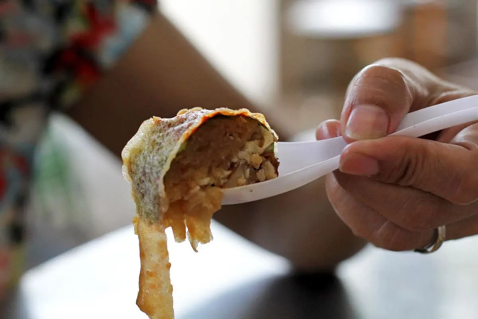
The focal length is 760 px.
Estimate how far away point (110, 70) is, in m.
0.314
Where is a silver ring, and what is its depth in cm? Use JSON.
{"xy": [434, 241], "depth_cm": 27.2}
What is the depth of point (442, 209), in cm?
23.8
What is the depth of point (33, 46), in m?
0.299
